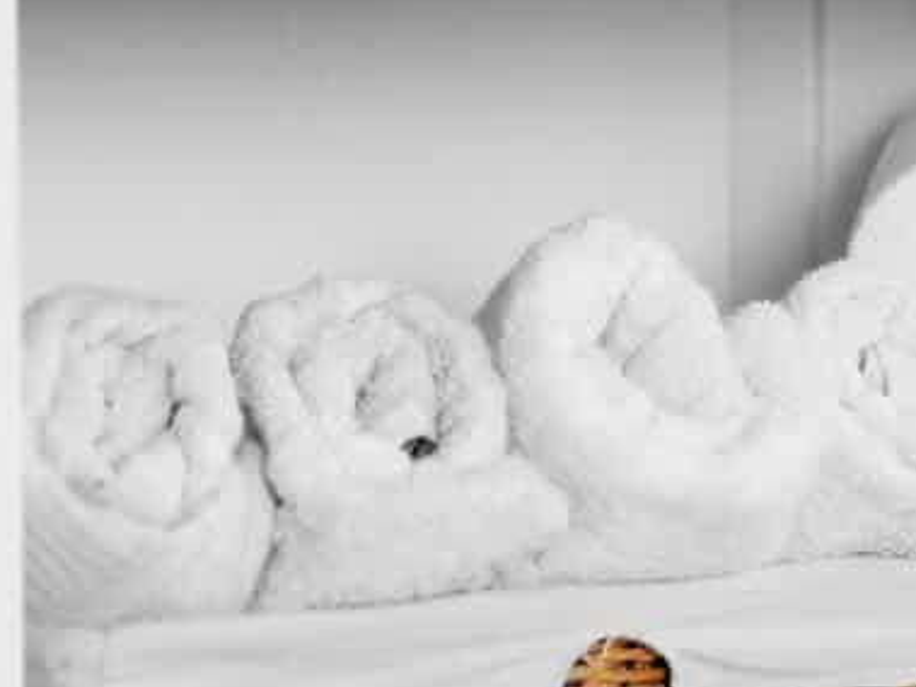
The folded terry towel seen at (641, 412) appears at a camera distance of 165.3 cm.
